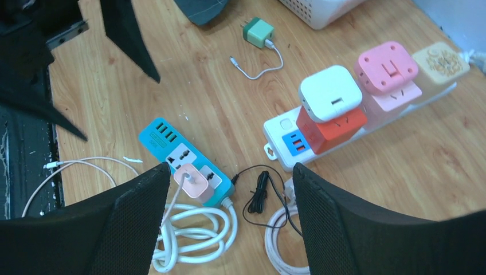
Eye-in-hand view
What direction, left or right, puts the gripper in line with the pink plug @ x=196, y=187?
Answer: The pink plug @ x=196, y=187? left.
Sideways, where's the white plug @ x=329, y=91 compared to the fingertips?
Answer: Probably 11.0 centimetres to the right.
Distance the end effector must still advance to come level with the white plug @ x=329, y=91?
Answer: About 14.5 centimetres along the axis.
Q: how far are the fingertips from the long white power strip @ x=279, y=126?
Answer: roughly 22.5 centimetres
